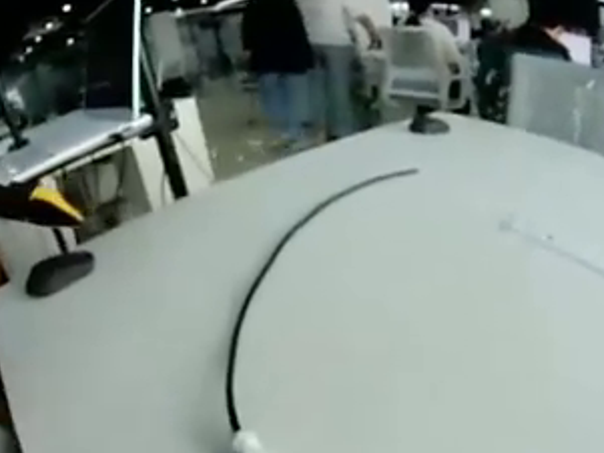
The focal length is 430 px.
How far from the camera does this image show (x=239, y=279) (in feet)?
1.47

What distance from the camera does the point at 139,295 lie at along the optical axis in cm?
43.9

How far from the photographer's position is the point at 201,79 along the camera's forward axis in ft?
16.75

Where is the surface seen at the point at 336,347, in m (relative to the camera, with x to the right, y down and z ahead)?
(0.030, 0.098, 0.340)

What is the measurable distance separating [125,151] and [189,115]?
14.23 inches

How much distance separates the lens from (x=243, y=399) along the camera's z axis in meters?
0.29

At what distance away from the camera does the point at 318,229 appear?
542 millimetres

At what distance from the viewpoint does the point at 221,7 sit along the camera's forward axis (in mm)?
4880

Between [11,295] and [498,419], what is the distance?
584 mm

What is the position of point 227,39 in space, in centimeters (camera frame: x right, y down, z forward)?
(-78.9, -243.6, 504.0)

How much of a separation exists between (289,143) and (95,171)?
5.946 ft

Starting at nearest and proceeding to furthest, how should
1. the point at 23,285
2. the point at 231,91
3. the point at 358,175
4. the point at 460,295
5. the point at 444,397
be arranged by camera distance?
the point at 444,397 < the point at 460,295 < the point at 23,285 < the point at 358,175 < the point at 231,91

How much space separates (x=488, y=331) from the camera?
343 mm

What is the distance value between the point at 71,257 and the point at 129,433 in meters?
0.31

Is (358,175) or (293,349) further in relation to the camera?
(358,175)

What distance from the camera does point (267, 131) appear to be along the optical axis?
13.705 feet

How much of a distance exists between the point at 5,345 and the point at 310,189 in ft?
1.61

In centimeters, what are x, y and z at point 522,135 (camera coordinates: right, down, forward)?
(56.6, -25.5, 96.2)

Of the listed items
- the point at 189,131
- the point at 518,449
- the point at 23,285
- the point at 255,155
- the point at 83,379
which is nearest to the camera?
the point at 518,449

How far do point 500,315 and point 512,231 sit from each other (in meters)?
0.19

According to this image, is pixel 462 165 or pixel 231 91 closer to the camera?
pixel 462 165

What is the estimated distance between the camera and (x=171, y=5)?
15.153 feet

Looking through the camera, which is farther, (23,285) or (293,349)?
(23,285)
